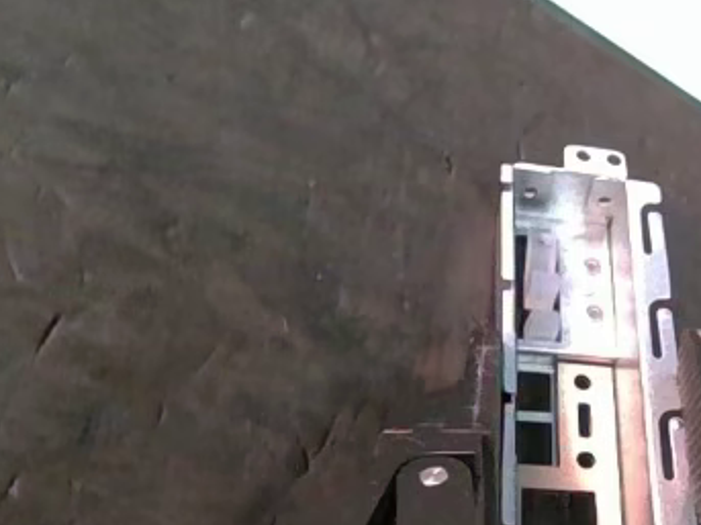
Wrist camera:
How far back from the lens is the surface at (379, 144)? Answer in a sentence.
The surface at (379, 144) sits 0.199 m from the camera.
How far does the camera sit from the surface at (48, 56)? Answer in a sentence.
The z-distance from the camera to the surface at (48, 56) is 0.168 m.
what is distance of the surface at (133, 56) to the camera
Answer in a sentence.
The camera sees the surface at (133, 56) at a depth of 0.177 m.
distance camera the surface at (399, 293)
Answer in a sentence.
The distance between the lens and the surface at (399, 293) is 0.185 m.
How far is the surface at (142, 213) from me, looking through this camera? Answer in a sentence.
From the lens, the surface at (142, 213) is about 0.164 m away.
